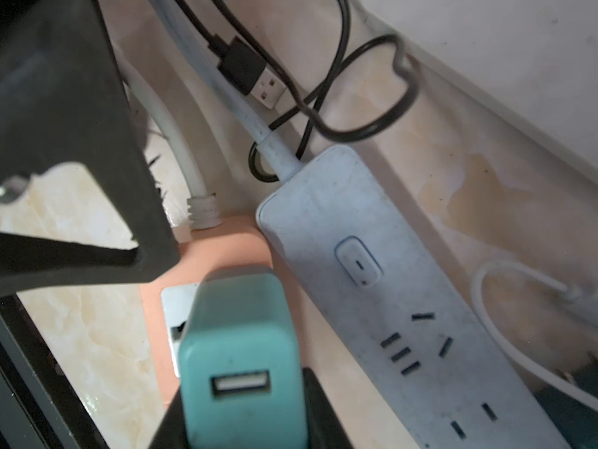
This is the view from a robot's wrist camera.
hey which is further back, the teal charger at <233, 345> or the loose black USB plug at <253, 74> Looks like the loose black USB plug.
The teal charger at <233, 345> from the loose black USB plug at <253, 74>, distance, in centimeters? Roughly 10.4 centimeters.
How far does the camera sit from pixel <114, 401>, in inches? 6.1 inches, roughly.
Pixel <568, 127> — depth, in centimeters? The depth is 13.3 centimeters.
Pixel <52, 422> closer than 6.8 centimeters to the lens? no
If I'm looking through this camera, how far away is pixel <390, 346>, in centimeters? Close to 12.7 centimeters.
